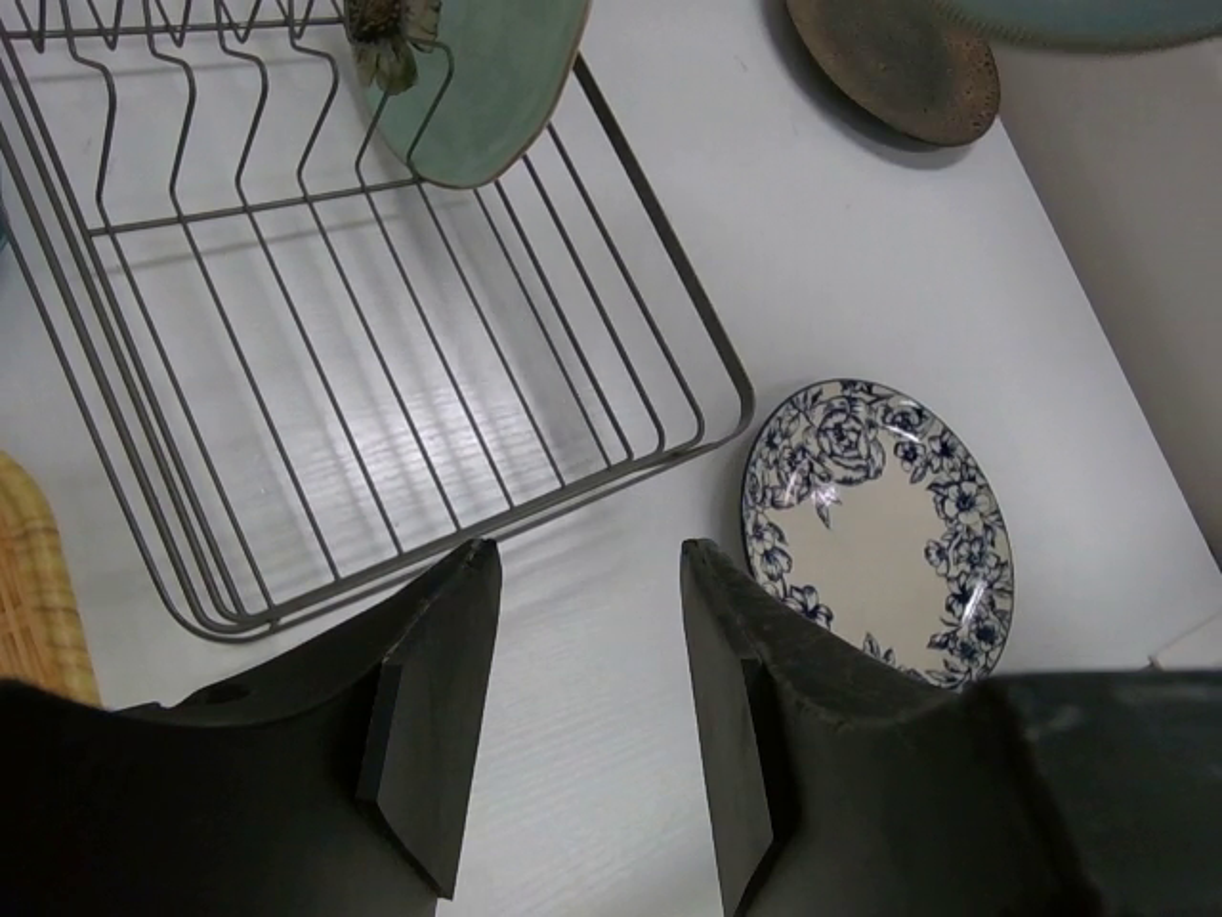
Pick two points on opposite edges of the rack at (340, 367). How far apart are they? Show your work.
Physical size: about 35.7 cm
Edge pixels: (57, 355), (612, 116)
Apparent size = sqrt((612 - 57)^2 + (355 - 116)^2) = 604 px
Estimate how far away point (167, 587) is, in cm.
32.3
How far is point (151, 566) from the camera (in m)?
0.318
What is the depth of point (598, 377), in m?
0.442
